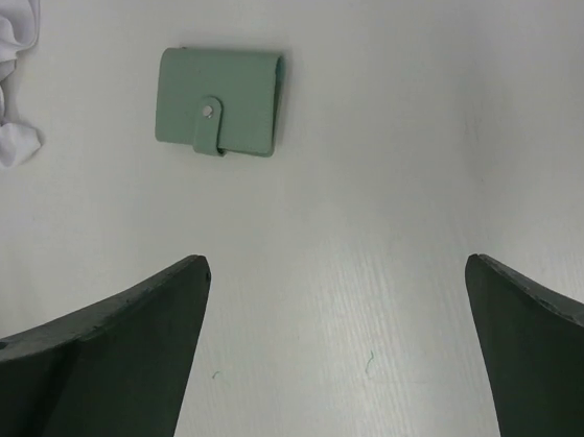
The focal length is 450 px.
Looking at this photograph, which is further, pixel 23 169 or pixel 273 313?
pixel 23 169

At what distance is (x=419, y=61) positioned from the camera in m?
0.30

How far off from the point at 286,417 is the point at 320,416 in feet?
0.10

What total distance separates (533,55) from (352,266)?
186 millimetres

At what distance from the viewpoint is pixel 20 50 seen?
1.461 feet

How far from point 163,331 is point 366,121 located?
24.1 centimetres

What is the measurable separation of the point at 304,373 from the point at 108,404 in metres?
0.28

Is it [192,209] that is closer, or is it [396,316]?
[396,316]

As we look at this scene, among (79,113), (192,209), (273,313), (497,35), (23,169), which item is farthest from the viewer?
(23,169)

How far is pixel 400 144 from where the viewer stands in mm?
309

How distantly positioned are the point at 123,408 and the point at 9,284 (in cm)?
46.6

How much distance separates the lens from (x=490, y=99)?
0.28 m

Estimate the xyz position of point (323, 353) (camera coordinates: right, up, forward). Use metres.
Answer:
(0.025, -0.102, 0.343)

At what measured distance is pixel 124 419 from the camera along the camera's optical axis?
0.320ft

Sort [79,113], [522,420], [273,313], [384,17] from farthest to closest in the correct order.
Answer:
[79,113] > [273,313] > [384,17] > [522,420]

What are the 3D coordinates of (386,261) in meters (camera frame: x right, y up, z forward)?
(0.068, -0.031, 0.318)

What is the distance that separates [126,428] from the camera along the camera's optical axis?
0.322 feet

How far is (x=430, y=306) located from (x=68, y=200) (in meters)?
0.35

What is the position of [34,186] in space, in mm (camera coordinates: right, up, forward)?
(-248, 32, 467)

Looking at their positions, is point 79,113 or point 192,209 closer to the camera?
point 192,209

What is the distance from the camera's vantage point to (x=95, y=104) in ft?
1.41

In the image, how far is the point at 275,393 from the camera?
1.190ft

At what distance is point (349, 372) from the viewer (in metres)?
0.34
